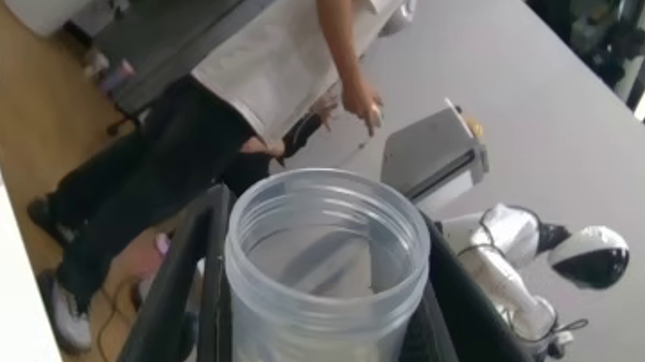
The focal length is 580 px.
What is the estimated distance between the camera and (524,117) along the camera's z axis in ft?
10.661

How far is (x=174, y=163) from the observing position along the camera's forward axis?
161.2cm

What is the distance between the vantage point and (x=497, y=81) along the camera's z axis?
131.68 inches

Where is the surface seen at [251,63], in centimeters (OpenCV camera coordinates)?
(-19.8, -31.9, 162.0)

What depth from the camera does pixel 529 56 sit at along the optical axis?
3343 millimetres

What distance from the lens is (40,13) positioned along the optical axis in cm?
277.8

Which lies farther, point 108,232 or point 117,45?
point 117,45

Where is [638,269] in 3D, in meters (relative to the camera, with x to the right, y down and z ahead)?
(1.479, 0.425, 2.872)

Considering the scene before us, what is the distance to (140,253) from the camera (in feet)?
7.637

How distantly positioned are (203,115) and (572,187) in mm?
2162

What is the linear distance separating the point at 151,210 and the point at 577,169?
2305mm

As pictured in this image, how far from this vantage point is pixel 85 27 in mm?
3416

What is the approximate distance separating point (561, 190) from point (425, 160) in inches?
57.58

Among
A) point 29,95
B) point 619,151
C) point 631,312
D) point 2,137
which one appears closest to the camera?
point 2,137

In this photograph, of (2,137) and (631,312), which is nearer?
(2,137)

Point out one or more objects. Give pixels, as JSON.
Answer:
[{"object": "tube", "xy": [316, 341]}]

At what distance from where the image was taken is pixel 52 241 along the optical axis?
178.8cm

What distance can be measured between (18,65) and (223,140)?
4.460ft
